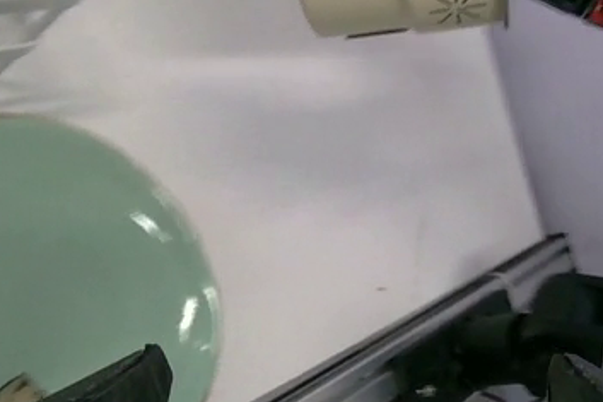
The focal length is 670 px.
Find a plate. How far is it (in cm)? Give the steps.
Pixel: (5, 242)
Opposite edges: (7, 379), (53, 122)
Size in the image = sqrt((53 - 7)^2 + (379 - 122)^2) = 261 px
True size ≈ 13.1 cm
Distance = focal length * true size / size in the image = 670 * 13.1 / 261 = 33.6 cm
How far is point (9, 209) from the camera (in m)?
0.330
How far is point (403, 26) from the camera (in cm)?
26.8
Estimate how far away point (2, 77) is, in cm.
34.6
